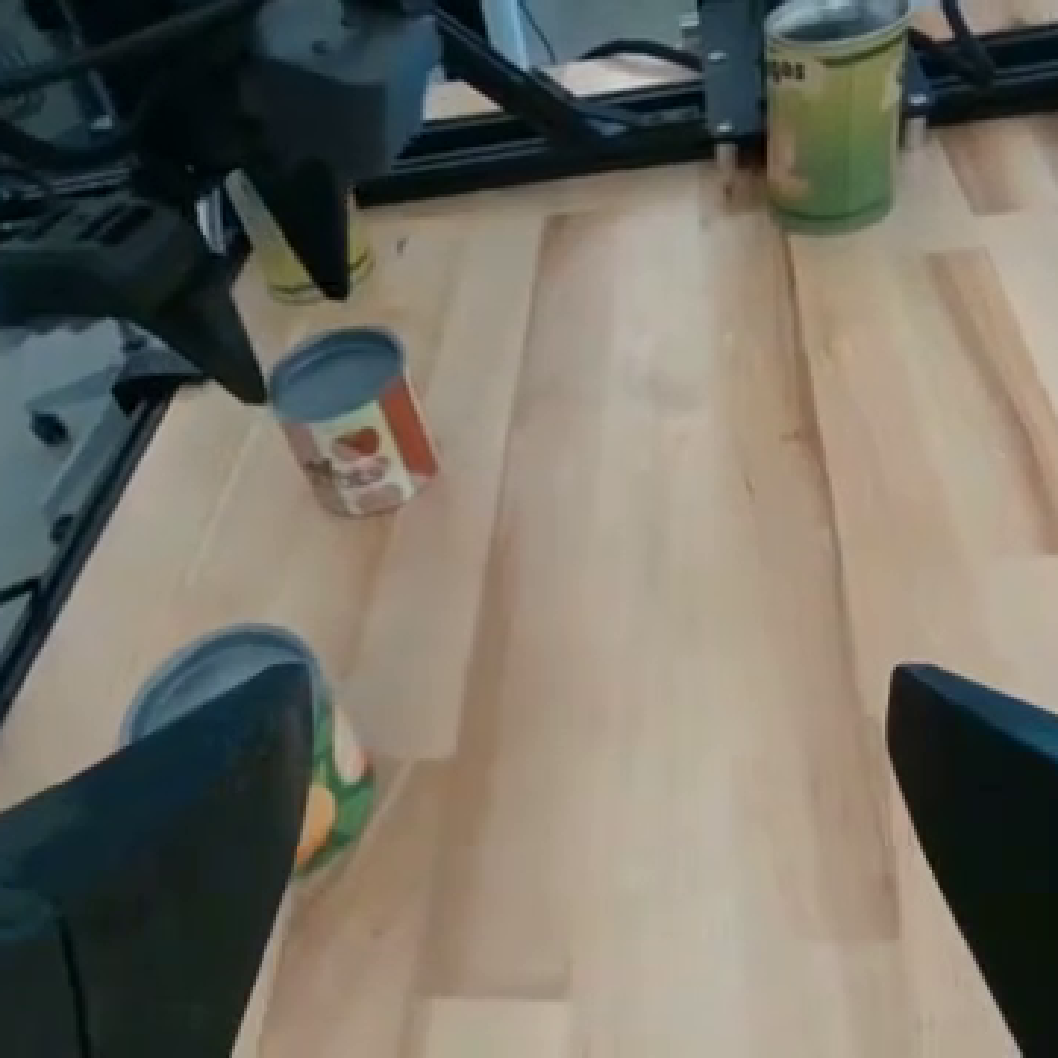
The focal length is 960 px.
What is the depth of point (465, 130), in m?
0.633
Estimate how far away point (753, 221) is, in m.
0.528
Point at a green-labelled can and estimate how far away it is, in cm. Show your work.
Location: (830, 119)
Edges: (768, 116), (900, 116)
Apparent size = 900 - 768 = 132 px
Actual size ≈ 6.3 cm
Depth = focal length × actual size / apparent size = 960 × 6.3 / 132 = 45.8 cm
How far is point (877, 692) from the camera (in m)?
0.319
